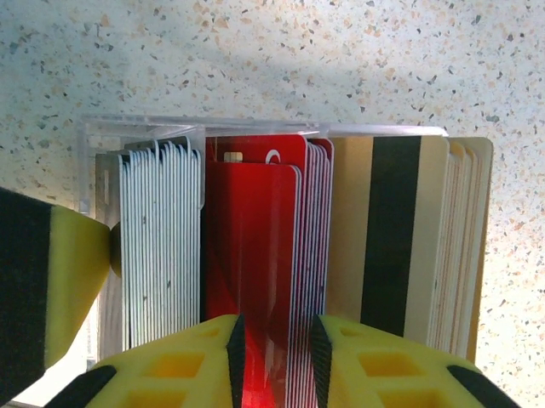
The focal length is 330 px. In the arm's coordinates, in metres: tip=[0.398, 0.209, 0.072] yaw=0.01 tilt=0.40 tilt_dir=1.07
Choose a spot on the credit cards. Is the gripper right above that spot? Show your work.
Credit cards: at (162, 237)
Going straight down, the gripper lands at: (278, 331)
Gap right in the image: about -0.030 m
Gap up in the image: about 0.028 m
Image right, in the arm's axes = (cos(yaw), sin(yaw)) = (cos(0.01), sin(0.01)) = (1.000, 0.010)
Image up, in the arm's axes = (-sin(yaw), cos(yaw)) = (-0.010, 1.000)
Move = gap right * image right + gap up * image up = -0.030 * (1.000, 0.010) + 0.028 * (-0.010, 1.000) = (-0.030, 0.028) m
New position = tip + move = (0.398, 0.209) + (-0.030, 0.028) = (0.368, 0.237) m
Distance to move = sqrt((-0.030)^2 + 0.028^2) = 0.041 m
Lined up (within 0.02 m)? 0.041 >= 0.02, so no
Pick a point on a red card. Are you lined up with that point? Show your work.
Red card: at (256, 256)
Going straight down, the gripper lands at: (278, 331)
Gap right in the image: about -0.005 m
Gap up in the image: about 0.021 m
Image right, in the arm's axes = (cos(yaw), sin(yaw)) = (cos(0.01), sin(0.01)) = (1.000, 0.010)
Image up, in the arm's axes = (-sin(yaw), cos(yaw)) = (-0.010, 1.000)
Move = gap right * image right + gap up * image up = -0.005 * (1.000, 0.010) + 0.021 * (-0.010, 1.000) = (-0.005, 0.021) m
New position = tip + move = (0.398, 0.209) + (-0.005, 0.021) = (0.393, 0.230) m
Distance to move = sqrt((-0.005)^2 + 0.021^2) = 0.022 m
Lined up (within 0.02 m)? 0.022 >= 0.02, so no
